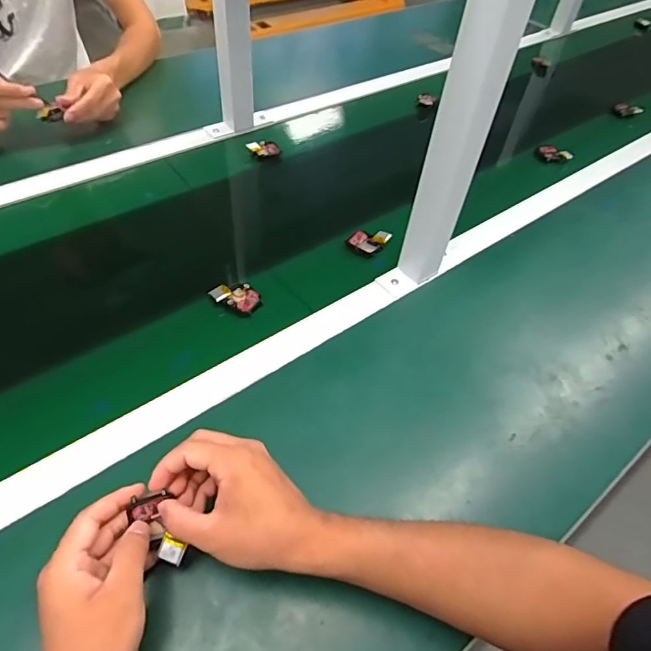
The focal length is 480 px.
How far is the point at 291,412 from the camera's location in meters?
0.494

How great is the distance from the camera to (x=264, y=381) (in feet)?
1.653

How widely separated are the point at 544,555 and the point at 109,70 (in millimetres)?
916

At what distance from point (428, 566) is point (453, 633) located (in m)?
0.064

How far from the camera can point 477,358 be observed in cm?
53.6

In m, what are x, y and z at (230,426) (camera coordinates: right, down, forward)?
(-0.094, 0.101, 0.478)

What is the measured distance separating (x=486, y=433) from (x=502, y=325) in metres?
0.140

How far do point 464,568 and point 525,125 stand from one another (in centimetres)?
124.8

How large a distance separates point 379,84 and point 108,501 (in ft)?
2.276

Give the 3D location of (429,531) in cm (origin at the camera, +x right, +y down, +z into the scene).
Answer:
(7.8, 15.4, 36.0)

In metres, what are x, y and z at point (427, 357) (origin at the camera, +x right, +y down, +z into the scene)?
(0.113, 0.035, 0.534)

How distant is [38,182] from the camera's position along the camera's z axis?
701 millimetres

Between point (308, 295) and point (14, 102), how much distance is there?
51.3 centimetres

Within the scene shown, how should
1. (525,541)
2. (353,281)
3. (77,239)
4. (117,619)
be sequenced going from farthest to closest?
(77,239)
(353,281)
(525,541)
(117,619)

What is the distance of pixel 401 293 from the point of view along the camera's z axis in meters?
0.595

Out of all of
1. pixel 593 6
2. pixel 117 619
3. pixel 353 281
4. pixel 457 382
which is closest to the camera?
pixel 117 619

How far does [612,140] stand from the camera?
0.938 meters

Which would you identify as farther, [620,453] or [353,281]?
[353,281]

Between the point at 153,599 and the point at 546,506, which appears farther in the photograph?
the point at 546,506

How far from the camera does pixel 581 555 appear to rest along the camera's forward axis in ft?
1.162

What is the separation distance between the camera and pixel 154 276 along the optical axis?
3.727ft

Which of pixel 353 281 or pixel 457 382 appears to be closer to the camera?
pixel 457 382

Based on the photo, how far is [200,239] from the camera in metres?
1.124
